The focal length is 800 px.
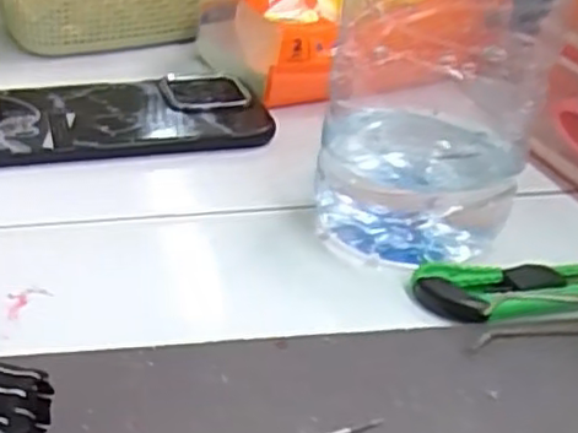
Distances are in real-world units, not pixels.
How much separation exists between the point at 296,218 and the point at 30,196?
0.130m

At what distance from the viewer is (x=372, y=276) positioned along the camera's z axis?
36.2 cm

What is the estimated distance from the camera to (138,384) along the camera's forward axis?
0.281 meters

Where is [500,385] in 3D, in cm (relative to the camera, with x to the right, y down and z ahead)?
(7.1, 6.0, 30.8)

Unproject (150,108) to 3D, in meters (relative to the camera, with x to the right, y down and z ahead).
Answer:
(-0.081, -0.063, 0.458)

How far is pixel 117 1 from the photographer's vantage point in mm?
527

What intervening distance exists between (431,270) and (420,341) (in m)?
0.040

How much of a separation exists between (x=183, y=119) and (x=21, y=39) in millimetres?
170

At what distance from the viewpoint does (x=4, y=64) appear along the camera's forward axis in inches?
20.87

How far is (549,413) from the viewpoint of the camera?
29.9cm

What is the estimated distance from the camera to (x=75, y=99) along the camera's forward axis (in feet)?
1.501

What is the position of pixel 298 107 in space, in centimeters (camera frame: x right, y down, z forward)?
(0.3, -6.6, 49.9)

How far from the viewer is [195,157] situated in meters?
0.437

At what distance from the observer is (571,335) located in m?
0.336

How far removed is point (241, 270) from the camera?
14.15 inches

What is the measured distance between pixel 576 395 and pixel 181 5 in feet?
1.202
